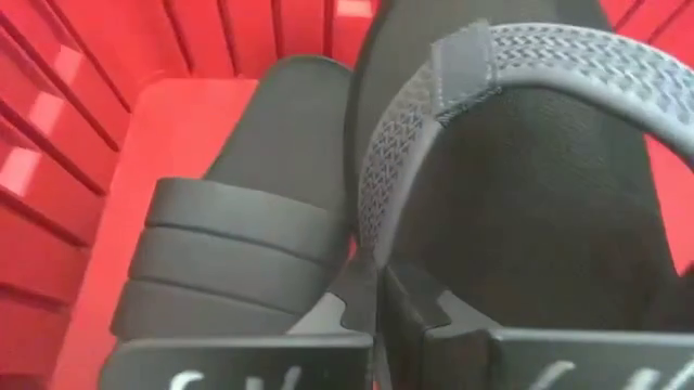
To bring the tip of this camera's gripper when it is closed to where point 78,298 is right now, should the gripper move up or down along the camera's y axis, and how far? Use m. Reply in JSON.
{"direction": "down", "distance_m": 0.035}

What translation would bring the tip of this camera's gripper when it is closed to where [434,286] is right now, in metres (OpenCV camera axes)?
(0.009, 0.001, -0.033)

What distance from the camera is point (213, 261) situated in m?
0.138

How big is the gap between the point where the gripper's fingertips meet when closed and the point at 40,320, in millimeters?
167

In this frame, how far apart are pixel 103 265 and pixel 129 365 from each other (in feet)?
0.639

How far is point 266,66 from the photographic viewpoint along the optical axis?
25.9cm

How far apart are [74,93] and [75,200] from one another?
0.058 m

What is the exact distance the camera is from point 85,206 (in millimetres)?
194

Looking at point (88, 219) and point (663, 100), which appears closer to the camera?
point (663, 100)

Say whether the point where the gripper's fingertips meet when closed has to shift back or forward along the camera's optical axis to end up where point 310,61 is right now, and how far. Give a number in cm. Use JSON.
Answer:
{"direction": "forward", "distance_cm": 12.3}

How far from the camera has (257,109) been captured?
8.14 inches

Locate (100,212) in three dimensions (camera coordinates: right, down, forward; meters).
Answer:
(-0.144, 0.010, 0.206)

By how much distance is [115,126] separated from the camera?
0.222 m

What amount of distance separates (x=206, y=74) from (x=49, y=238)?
5.91 inches

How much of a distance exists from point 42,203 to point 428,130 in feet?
0.600

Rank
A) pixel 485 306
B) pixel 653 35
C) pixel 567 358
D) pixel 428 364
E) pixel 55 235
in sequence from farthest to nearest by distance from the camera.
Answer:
pixel 653 35
pixel 55 235
pixel 485 306
pixel 428 364
pixel 567 358

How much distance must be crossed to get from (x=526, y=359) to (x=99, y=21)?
26.0cm

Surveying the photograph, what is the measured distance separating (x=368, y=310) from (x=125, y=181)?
0.211 meters

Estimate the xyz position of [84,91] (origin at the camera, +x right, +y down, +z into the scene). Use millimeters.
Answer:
(-147, -59, 196)

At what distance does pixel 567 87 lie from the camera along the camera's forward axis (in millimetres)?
77

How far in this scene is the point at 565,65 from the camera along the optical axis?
0.077 meters

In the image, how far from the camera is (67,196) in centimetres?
18.2

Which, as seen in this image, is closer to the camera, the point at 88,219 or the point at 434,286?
the point at 434,286

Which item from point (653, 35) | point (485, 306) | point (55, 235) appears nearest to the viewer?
point (485, 306)

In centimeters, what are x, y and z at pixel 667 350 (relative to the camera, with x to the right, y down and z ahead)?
(3.3, 1.6, 3.6)

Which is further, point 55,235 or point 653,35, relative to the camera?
point 653,35

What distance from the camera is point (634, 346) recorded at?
0.116 feet
